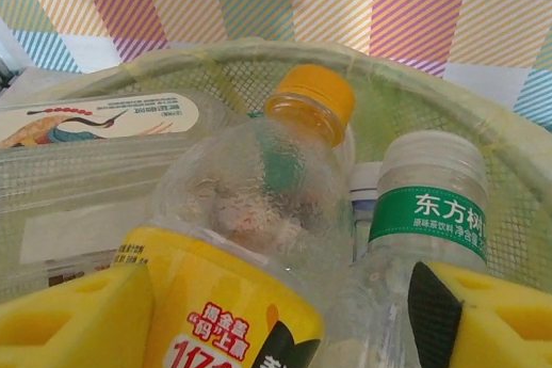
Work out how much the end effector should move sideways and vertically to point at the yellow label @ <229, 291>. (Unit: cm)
1.2 cm to the left, 0.4 cm down

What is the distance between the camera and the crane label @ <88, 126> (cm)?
roughly 15.9 cm

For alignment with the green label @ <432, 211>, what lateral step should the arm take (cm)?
5.0 cm to the right

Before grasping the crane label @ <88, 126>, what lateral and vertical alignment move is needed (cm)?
7.3 cm to the left, 0.2 cm up

